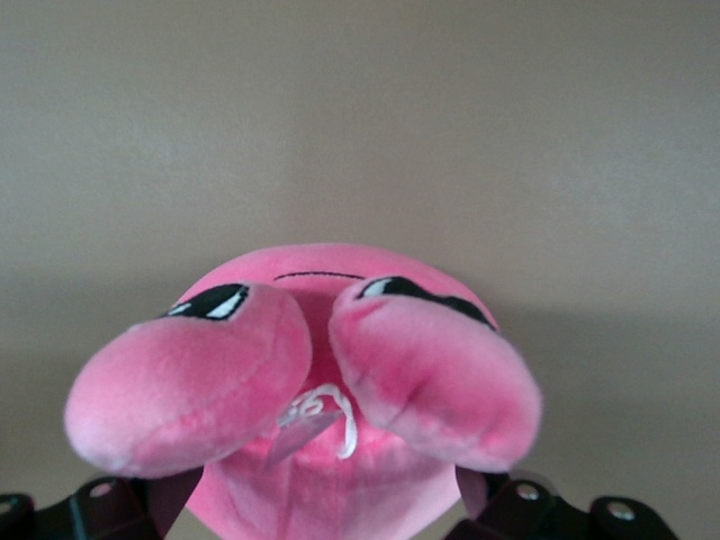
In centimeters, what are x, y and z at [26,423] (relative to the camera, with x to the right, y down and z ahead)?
(-22.8, 10.3, 29.3)

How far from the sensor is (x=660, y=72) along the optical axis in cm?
26.3

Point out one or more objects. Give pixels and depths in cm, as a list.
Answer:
- close plush toy (326,370): 14.6 cm

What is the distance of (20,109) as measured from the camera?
0.275 metres

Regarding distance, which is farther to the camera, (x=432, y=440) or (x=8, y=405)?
(x=8, y=405)

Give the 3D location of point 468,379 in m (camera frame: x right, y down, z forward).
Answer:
(0.024, 0.024, 0.098)

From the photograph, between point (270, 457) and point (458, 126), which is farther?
point (458, 126)

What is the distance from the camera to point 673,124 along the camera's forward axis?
0.870 feet

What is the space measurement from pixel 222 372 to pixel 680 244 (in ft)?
0.957

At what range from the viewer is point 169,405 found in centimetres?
9.1

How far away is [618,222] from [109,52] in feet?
1.104

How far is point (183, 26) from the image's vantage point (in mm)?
268

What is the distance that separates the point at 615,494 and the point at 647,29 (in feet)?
0.982

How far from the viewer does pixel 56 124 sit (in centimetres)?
27.5

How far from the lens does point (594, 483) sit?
0.937 feet

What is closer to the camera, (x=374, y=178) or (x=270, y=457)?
(x=270, y=457)

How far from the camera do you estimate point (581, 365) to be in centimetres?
27.9

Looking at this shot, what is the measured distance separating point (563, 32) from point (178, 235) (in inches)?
10.65
